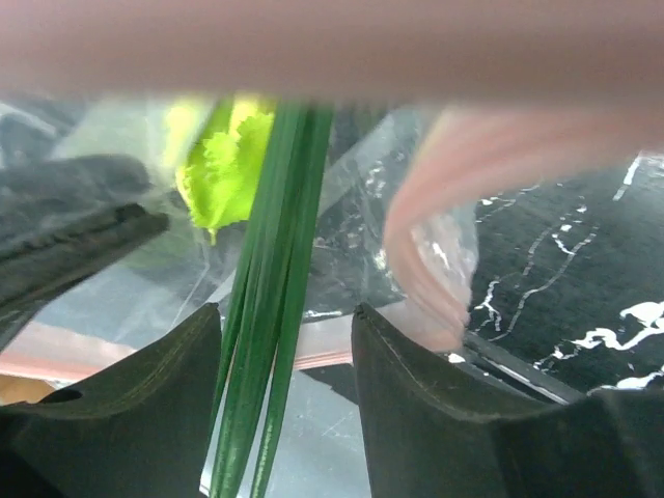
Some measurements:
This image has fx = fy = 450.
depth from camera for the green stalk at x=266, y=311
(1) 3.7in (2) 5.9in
2
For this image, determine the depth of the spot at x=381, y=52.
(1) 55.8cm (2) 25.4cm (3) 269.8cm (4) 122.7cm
2
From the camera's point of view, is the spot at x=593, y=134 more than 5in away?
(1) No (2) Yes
2
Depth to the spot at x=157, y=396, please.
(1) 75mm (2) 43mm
1
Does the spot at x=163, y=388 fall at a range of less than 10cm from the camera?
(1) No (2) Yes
2
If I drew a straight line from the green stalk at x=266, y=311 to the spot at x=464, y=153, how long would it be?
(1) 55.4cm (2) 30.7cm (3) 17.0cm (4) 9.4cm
3
